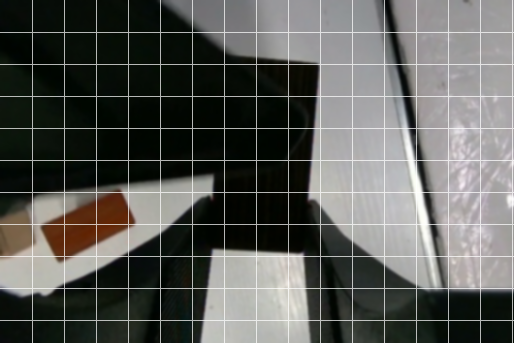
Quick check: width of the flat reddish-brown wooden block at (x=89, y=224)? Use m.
0.03 metres
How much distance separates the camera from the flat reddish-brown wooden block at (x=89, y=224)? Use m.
0.32 metres
